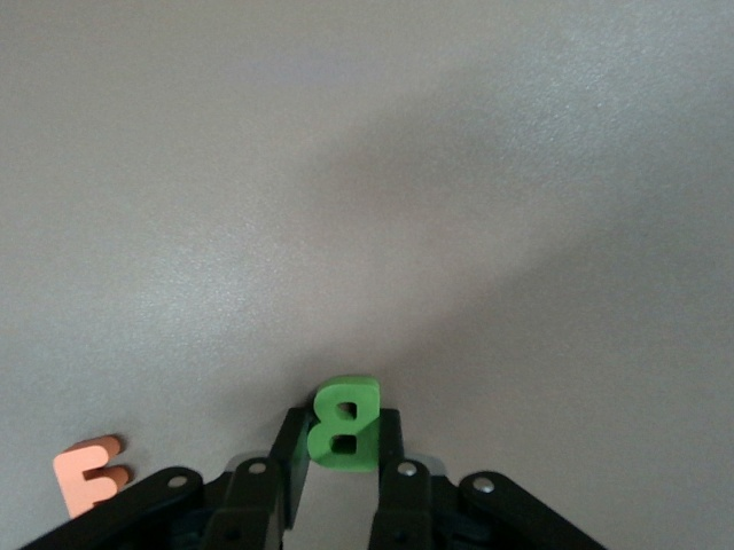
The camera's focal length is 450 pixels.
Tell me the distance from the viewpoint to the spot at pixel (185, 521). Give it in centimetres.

10.5

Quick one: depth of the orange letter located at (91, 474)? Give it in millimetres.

158

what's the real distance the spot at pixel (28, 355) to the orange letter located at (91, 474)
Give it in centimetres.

4.9

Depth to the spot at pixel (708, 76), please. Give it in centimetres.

14.4

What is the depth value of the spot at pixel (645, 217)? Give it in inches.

5.9

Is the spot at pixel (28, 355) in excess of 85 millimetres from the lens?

Yes.

